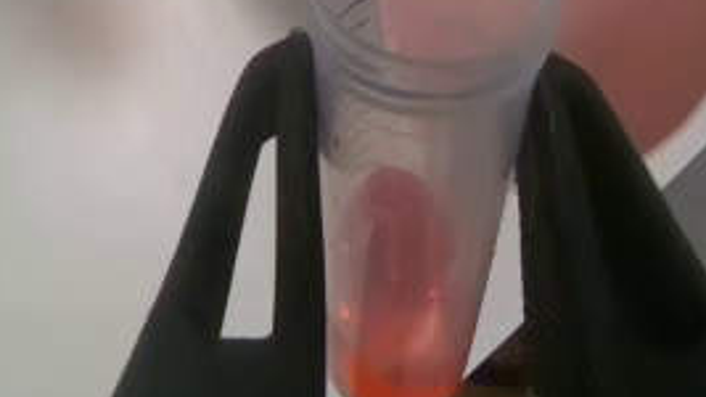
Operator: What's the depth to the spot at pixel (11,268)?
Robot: Approximately 27.7 cm.
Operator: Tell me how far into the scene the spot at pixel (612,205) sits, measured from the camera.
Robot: About 9.7 cm from the camera.
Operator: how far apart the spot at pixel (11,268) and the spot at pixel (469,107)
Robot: My estimate is 21.0 cm.
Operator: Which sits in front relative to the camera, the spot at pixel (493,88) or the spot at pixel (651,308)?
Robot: The spot at pixel (651,308) is closer to the camera.
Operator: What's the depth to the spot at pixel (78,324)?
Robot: It's 29.5 cm away.
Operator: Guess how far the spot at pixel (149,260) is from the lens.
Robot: Maybe 29.8 cm.
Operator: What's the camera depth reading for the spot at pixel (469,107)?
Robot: Depth: 11.1 cm.
